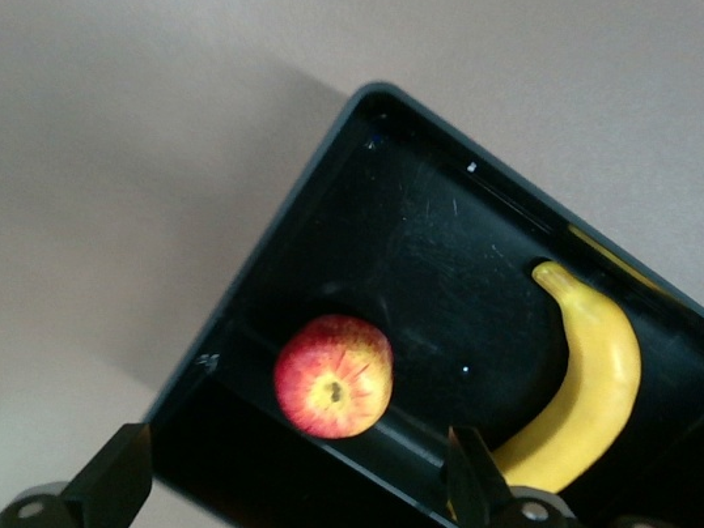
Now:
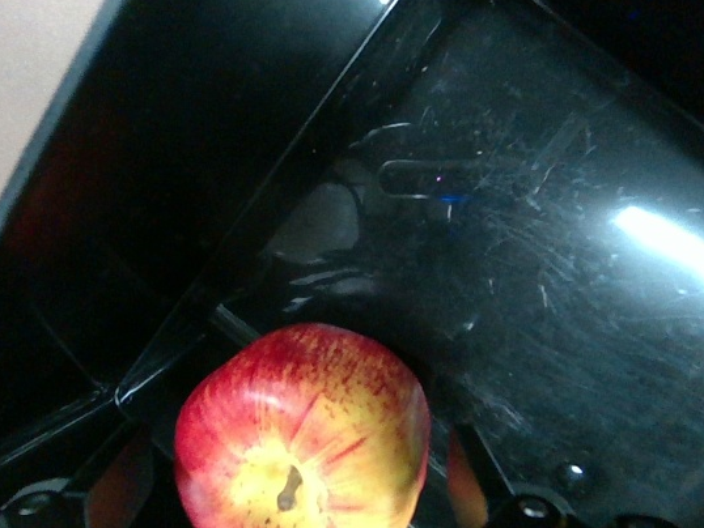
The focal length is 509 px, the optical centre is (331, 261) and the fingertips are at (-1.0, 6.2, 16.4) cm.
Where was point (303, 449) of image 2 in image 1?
[342, 373]
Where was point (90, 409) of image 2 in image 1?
[202, 378]
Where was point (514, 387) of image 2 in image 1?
[432, 332]
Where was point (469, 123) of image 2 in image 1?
[397, 205]
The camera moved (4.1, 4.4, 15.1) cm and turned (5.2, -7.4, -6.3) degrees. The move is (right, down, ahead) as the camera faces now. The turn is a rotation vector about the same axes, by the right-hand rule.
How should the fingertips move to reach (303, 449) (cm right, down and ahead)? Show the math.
Same point in image 1: (342, 373)
Lens distortion: small
Corrected for the turn = (342, 373) rotated by (-5.2, 7.4, 6.3) degrees = (394, 428)
Parallax in x = 394 - 303 = 91 px
Pixels from centre = 394 - 331 = 63 px
Depth = (focal length * move right - pixels from centre * move ahead) / parallax = (509 * 4.1 - 63 * 15.1) / 91 = (2086.9 - 951.3) / 91 = 1135.6 / 91 = 12.5 cm
Right of the camera = (x - centre x) * depth / focal length = (303 - 331) * 12.5 / 509 = -0.7 cm
Down from the camera = (y - centre y) * depth / focal length = (449 - 261) * 12.5 / 509 = 4.6 cm
From the fingertips = (right, down, depth) - fingertips = (-0.7, 4.6, 12.5) - (-1.0, 6.2, 16.4) = (0.3, -1.6, -3.9) cm
Between the fingers? no
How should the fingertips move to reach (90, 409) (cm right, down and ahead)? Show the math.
Same point in image 1: (202, 378)
Lens distortion: small
Corrected for the turn = (202, 378) rotated by (-5.2, 7.4, 6.3) degrees = (253, 413)
Parallax in x = 253 - 90 = 163 px
Pixels from centre = 253 - 331 = -78 px
Depth = (focal length * move right - pixels from centre * move ahead) / parallax = (509 * 4.1 - (-78) * 15.1) / 163 = (2086.9 - (-1177.8)) / 163 = 3264.7 / 163 = 20.0 cm
Right of the camera = (x - centre x) * depth / focal length = (90 - 331) * 20.0 / 509 = -9.5 cm
Down from the camera = (y - centre y) * depth / focal length = (409 - 261) * 20.0 / 509 = 5.8 cm
From the fingertips = (right, down, depth) - fingertips = (-9.5, 5.8, 20.0) - (-1.0, 6.2, 16.4) = (-8.5, -0.4, 3.6) cm
Between the fingers? no
